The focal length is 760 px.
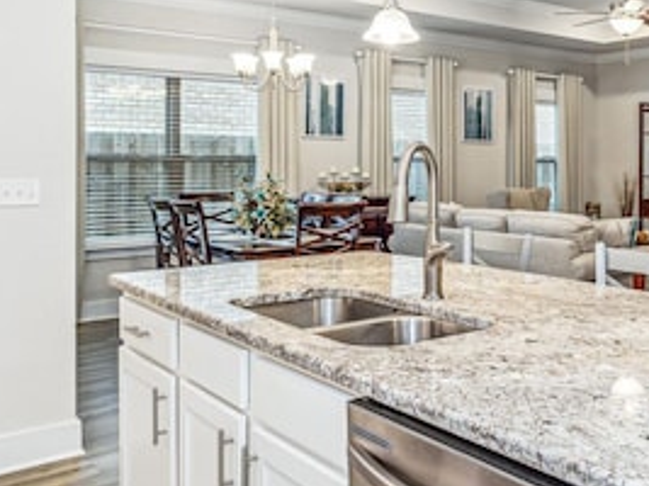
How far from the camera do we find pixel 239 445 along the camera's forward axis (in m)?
1.94

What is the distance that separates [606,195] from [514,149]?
162 centimetres

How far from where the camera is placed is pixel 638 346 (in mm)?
1573

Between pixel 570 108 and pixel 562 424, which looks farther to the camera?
pixel 570 108

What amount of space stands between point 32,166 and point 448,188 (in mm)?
5035

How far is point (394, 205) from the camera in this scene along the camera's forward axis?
6.35ft

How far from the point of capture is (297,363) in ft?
5.43

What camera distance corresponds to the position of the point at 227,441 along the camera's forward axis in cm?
200

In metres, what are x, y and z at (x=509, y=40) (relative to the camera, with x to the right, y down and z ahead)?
(2.04, -2.24, 8.02)

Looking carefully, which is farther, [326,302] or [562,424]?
[326,302]

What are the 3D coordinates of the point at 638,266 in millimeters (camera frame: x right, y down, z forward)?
(1046, 81, 2420)

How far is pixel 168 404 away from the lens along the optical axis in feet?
7.63

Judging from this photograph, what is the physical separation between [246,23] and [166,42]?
0.74 metres

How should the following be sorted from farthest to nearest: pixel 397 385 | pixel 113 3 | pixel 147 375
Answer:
pixel 113 3 > pixel 147 375 > pixel 397 385

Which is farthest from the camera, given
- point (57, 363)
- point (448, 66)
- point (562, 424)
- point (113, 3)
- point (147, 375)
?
point (448, 66)

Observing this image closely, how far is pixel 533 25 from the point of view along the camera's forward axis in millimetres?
7396

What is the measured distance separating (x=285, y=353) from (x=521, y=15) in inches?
256

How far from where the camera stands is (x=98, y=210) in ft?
22.0

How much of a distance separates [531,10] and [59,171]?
17.7 feet

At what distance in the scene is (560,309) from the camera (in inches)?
77.4

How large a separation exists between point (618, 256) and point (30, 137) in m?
2.48

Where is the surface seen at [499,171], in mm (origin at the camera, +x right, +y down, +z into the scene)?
(1982, -805, 8341)

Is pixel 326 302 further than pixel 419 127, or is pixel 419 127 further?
pixel 419 127
